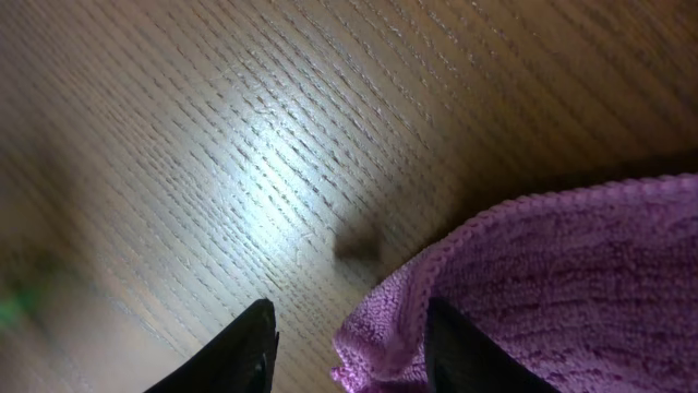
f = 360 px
Prompt: Figure out the distance from the fingertips to the cloth @ [565, 271]. (Unit: inches)
Response: 2.3 inches

